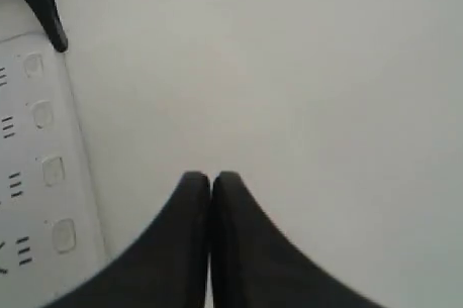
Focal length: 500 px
How far to the left or right of where the gripper is pointing is the strip at 32,176?
11.0cm left.
what's the forward distance to the strip at 32,176 from the fingertips along the gripper's pointing direction
18.4cm.
